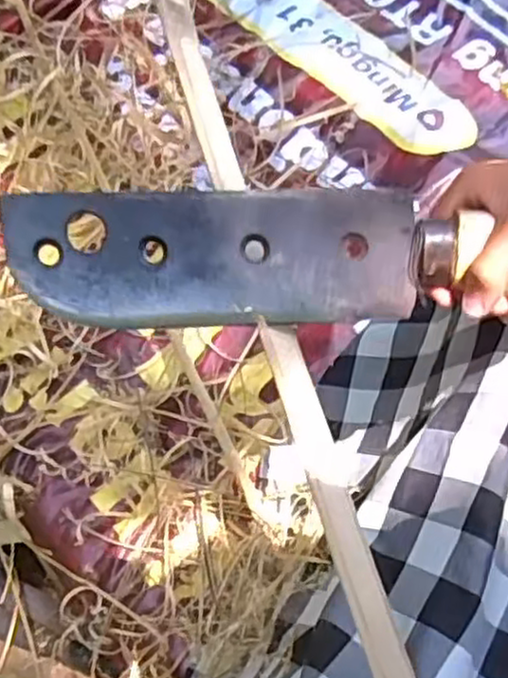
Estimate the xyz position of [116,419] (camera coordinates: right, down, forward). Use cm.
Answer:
(-12.5, 7.6, 65.7)

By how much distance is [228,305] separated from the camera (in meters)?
0.39

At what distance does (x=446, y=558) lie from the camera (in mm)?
398

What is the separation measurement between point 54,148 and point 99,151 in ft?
0.17

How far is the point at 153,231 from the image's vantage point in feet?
1.26

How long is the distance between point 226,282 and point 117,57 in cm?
55.6

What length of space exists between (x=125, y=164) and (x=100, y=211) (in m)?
0.40

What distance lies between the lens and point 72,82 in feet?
2.63

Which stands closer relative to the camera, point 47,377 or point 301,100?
point 47,377

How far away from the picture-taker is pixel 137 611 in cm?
58.9

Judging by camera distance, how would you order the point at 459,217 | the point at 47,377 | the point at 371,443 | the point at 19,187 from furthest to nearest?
1. the point at 19,187
2. the point at 47,377
3. the point at 371,443
4. the point at 459,217

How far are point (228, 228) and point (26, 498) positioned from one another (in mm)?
389

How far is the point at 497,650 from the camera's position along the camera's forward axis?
0.38 meters

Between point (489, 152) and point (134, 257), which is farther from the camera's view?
point (489, 152)

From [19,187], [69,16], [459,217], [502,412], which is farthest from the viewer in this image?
[69,16]

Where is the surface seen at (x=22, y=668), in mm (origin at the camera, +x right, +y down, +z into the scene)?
(-262, 373, 786)

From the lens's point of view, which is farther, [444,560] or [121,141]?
[121,141]

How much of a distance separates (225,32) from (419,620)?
71.5 centimetres

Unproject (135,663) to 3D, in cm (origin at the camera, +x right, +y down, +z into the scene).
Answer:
(-10.0, 27.3, 57.8)

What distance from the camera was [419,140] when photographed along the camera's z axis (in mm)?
777

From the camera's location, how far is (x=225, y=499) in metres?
0.62

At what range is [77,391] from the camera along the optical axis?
2.220ft

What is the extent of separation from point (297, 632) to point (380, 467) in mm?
142
